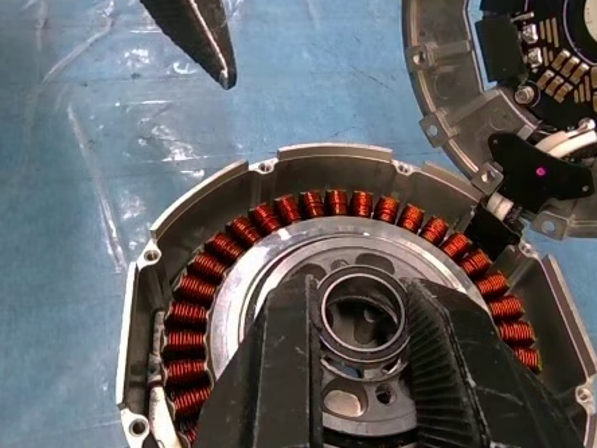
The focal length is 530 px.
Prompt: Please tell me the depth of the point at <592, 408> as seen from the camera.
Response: Approximately 0.10 metres.

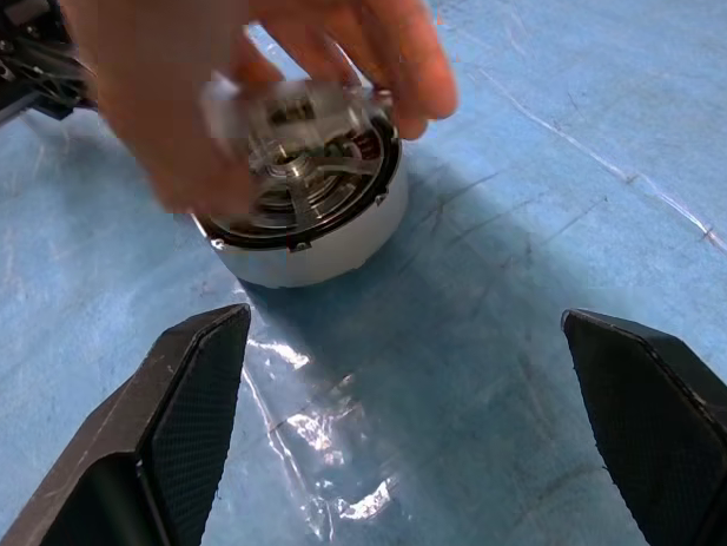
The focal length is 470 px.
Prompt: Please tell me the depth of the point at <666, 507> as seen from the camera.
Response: Approximately 0.07 metres.

